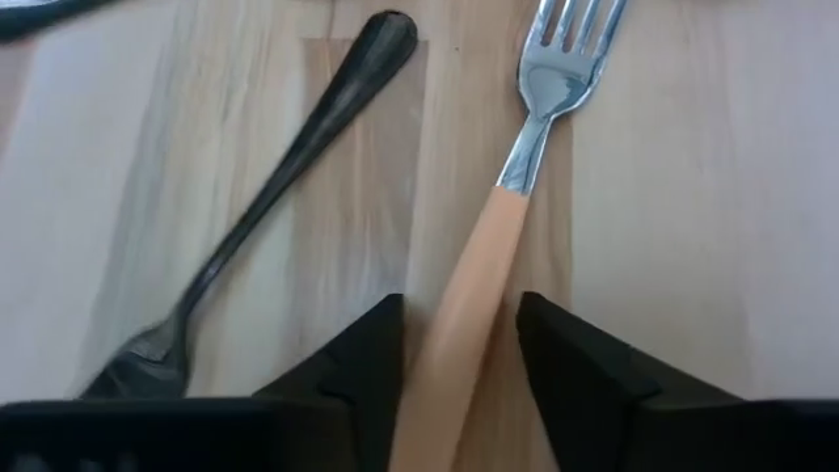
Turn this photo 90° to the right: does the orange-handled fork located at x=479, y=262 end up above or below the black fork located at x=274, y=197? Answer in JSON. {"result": "below"}
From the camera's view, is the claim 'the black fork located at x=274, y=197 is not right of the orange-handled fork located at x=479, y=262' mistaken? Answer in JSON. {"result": "no"}
